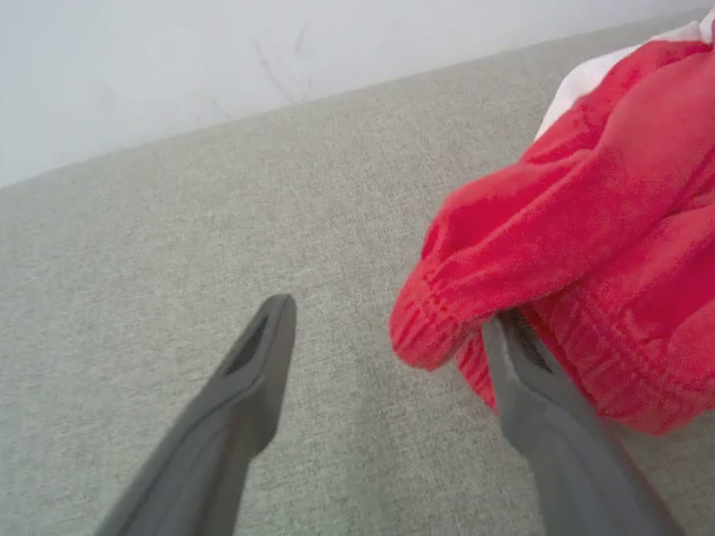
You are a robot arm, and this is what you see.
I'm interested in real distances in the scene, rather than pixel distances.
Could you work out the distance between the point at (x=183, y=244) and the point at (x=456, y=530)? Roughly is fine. about 16cm
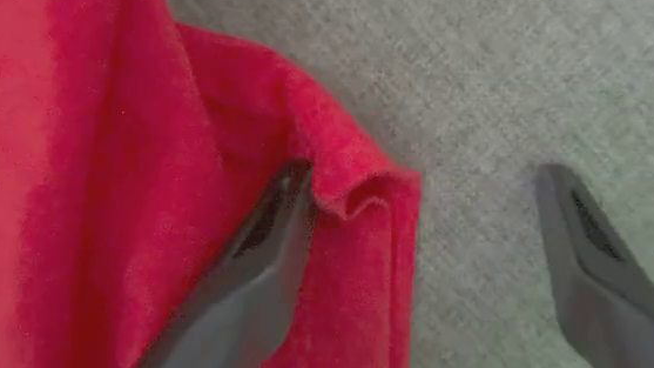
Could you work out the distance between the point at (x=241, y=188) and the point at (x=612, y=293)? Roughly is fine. about 6cm
